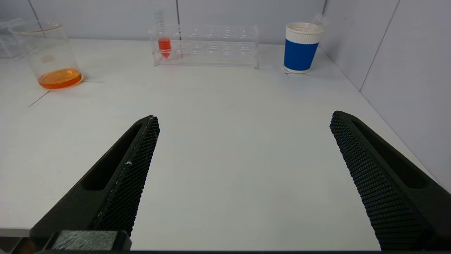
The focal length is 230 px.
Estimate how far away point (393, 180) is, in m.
0.08
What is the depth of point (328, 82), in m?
0.48
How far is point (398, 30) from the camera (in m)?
0.35
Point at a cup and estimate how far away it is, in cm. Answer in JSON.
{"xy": [301, 40], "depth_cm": 45.4}
